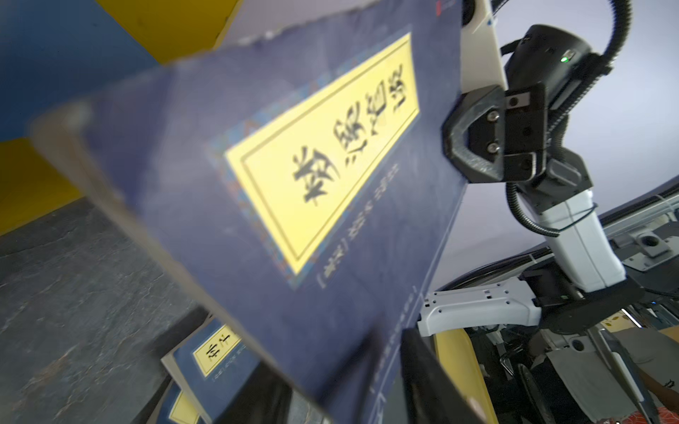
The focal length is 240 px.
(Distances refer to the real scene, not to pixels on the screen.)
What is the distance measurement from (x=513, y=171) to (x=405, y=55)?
0.140 meters

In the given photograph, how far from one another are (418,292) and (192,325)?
12.30 inches

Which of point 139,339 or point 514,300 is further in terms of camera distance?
point 514,300

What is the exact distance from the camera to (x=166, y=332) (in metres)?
0.283

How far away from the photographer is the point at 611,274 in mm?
330

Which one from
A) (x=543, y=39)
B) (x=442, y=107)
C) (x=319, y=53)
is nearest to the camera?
(x=319, y=53)

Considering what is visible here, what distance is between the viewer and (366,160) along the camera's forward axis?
0.082 metres

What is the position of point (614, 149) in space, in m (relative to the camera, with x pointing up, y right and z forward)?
(0.122, 0.602, 0.529)

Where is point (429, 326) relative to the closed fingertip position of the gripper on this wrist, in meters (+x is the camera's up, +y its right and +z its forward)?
(-0.145, 0.153, 0.329)

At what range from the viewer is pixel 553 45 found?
20.7 cm

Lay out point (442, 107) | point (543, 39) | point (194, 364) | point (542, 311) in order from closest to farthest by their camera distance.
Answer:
point (442, 107)
point (543, 39)
point (194, 364)
point (542, 311)

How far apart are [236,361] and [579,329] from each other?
20.07 inches

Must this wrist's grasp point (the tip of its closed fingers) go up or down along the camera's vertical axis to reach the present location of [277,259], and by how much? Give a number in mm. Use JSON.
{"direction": "up", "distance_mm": 40}

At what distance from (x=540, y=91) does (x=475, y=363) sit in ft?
3.153

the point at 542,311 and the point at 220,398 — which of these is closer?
the point at 220,398

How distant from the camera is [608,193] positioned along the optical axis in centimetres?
56.0

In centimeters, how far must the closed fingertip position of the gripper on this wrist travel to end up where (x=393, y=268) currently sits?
3.6

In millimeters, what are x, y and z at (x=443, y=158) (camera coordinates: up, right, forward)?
(28, 60, 143)

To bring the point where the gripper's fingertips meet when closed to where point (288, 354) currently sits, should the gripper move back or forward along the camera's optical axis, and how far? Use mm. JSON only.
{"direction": "back", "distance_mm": 33}

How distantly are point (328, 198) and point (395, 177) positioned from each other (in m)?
0.042

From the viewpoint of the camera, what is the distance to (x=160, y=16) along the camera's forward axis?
277mm

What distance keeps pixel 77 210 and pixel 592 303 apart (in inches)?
27.40

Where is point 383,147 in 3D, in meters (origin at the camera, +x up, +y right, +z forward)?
(0.022, 0.015, 0.090)

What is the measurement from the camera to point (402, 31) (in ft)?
0.300

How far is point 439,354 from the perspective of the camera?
0.696m

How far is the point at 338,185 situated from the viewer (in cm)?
7.0

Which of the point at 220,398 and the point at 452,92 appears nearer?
the point at 452,92
